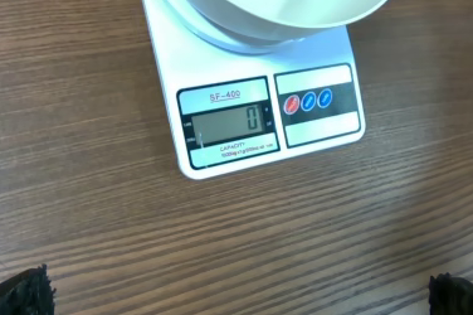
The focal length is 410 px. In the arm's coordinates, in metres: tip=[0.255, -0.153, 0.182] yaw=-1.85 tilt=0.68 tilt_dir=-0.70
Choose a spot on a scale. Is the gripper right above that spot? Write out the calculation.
Scale: pixel (263, 100)
Where the gripper would land: (161, 240)
Error right in the picture ≈ 0.066 m
Error up in the picture ≈ 0.099 m
Picture right, in the arm's axes = (cos(yaw), sin(yaw)) = (cos(-1.85), sin(-1.85)) = (-0.276, -0.961)
Picture up, in the arm's axes = (-sin(yaw), cos(yaw)) = (0.961, -0.276)
Move = error right × picture right + error up × picture up = 0.066 × (-0.276, -0.961) + 0.099 × (0.961, -0.276) = (0.077, -0.091) m
Goal = tip + move = (0.255, -0.153) + (0.077, -0.091) = (0.332, -0.244) m
Length of the move = √(0.077² + (-0.091)²) = 0.119 m
Lined up (within 0.02 m)? 0.119 ≥ 0.02, so no
